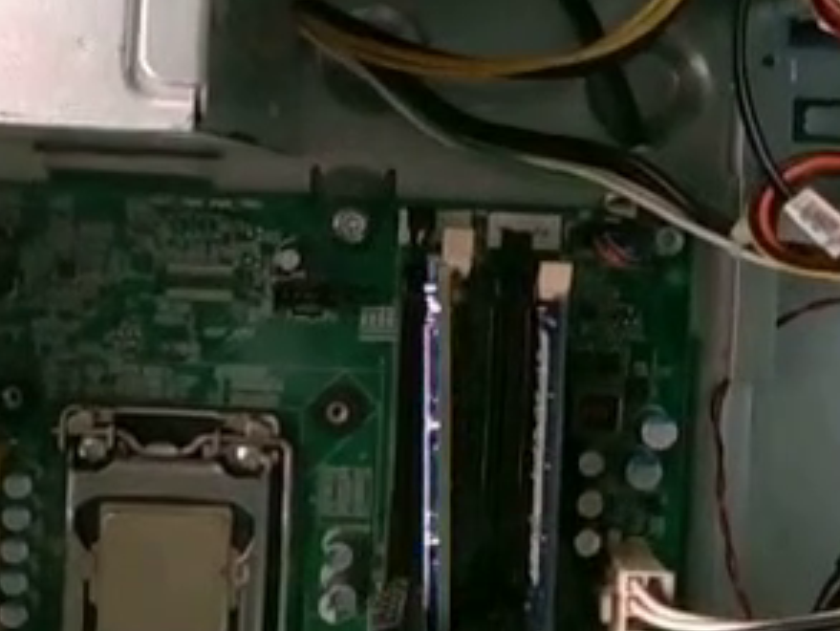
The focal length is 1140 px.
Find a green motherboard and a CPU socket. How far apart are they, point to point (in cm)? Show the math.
Green motherboard: at (32, 463), depth ≈ 26.1 cm
CPU socket: at (179, 506), depth ≈ 25.7 cm
Offset in the image plane ≈ 3.5 cm
Depth offset = 26.1 - 25.7 = 0.4 cm
Total distance = sqrt(offset in the image plane^2 + depth offset^2) = sqrt(3.5^2 + 0.4^2) = 3.5 cm
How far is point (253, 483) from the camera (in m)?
0.26
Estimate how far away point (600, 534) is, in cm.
25.2
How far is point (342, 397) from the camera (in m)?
0.26
